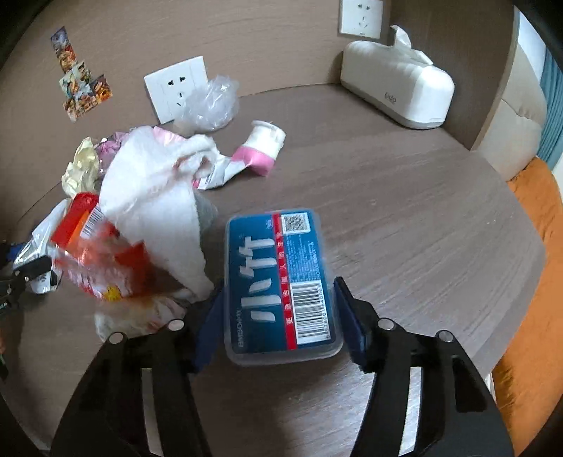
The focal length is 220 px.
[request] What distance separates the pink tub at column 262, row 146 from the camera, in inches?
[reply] ~6.0 inches
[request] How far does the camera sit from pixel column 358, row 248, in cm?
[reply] ~14.3 centimeters
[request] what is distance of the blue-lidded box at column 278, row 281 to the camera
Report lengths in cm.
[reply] ~10.1 centimeters
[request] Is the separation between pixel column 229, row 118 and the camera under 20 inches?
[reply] Yes
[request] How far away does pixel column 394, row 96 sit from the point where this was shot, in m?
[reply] ~0.210 meters
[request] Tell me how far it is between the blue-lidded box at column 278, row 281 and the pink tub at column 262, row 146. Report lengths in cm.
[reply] ~10.2 centimeters
